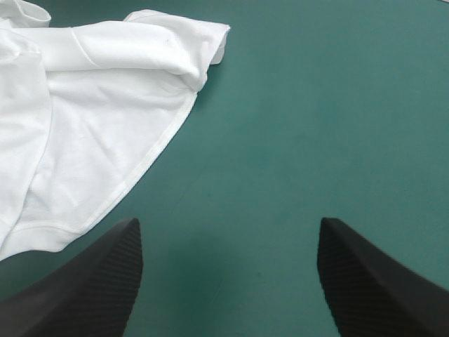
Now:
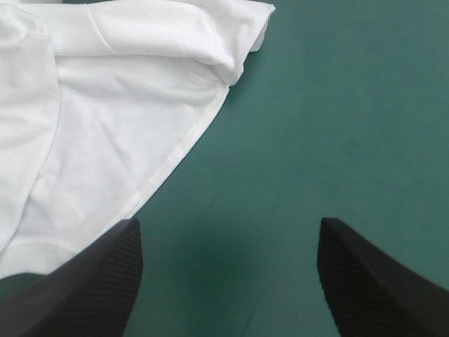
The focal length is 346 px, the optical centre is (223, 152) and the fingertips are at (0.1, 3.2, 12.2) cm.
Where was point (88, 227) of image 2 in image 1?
[82, 211]
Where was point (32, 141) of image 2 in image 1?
[29, 143]
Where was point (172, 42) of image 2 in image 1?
[145, 57]
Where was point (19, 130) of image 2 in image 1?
[17, 134]
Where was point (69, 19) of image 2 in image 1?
[57, 40]
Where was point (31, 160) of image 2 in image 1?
[28, 158]
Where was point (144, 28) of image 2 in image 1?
[122, 46]
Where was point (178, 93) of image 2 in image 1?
[153, 99]
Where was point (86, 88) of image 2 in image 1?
[74, 97]
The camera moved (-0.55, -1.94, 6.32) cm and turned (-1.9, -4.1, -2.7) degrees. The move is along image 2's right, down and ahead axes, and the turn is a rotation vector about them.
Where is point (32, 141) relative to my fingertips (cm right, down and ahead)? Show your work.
Match in image 1: (29, 143)
Lens distortion: small
Corrected for the turn = (29, 143) rotated by (1.9, 4.1, 2.7) degrees = (61, 124)
Disparity in x = 61 - 32 = 29 px
Pixels from centre = 61 - 223 = -162 px
Depth = (focal length * move right - pixels from centre * move ahead) / disparity = (346 * (-0.55) - (-162) * 6.32) / 29 = (-190.3 - (-1023.84)) / 29 = 833.54 / 29 = 28.7 cm
Right of the camera ~ -15.7 cm
Down from the camera ~ -0.9 cm
From the fingertips = (right, down, depth) - fingertips = (-15.7, -0.9, 28.7) - (0.1, 3.2, 12.2) = (-15.8, -4.1, 16.5) cm
If I closed now, would that point be between the fingertips? no
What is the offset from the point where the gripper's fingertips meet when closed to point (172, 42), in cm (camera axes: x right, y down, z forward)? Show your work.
Match in image 1: (145, 57)
Lens distortion: small
Corrected for the turn = (145, 57) rotated by (1.9, 4.1, 2.7) degrees = (175, 43)
Disparity in x = 175 - 172 = 3 px, too small to triangulate
Depth by eye ~ 27.9 cm
Right of the camera = (x - centre x) * depth / focal length = (172 - 223) * 27.9 / 346 = -4.1 cm
Down from the camera = (y - centre y) * depth / focal length = (42 - 152) * 27.9 / 346 = -8.9 cm
From the fingertips = (right, down, depth) - fingertips = (-4.1, -8.9, 27.9) - (0.1, 3.2, 12.2) = (-4.2, -12.1, 15.7) cm
If I closed now, would that point be between the fingertips? no
